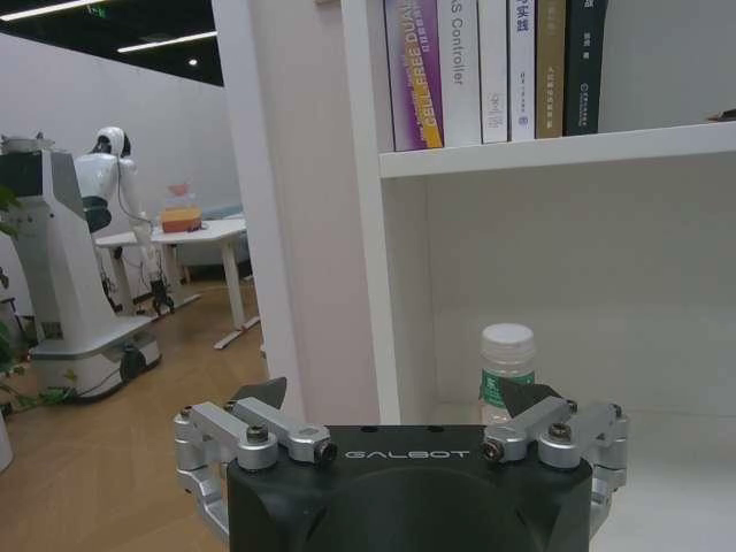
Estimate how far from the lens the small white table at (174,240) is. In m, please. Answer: 2.759 meters
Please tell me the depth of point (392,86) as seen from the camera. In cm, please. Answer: 37.7 centimeters
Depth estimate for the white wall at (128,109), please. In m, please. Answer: 3.851 meters
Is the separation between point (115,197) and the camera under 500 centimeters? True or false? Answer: true
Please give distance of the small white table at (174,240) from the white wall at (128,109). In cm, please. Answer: 186.6 centimeters
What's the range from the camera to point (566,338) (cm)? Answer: 57.5 centimeters
